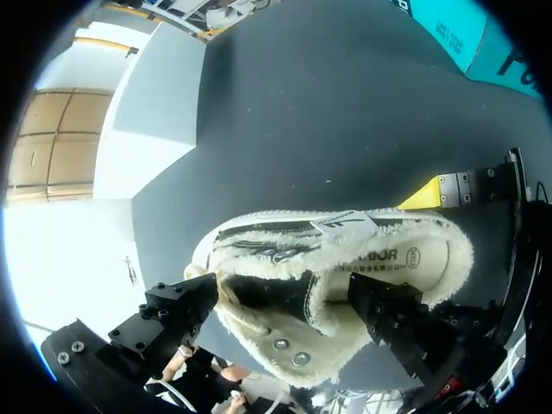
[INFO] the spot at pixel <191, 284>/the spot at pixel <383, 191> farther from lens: the spot at pixel <383, 191>
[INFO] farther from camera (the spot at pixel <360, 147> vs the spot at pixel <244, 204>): the spot at pixel <244, 204>
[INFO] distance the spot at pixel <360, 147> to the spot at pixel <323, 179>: 55 millimetres
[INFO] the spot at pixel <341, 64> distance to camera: 186 millimetres
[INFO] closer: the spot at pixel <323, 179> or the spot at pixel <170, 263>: the spot at pixel <323, 179>
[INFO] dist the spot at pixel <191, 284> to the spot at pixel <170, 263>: 333 millimetres
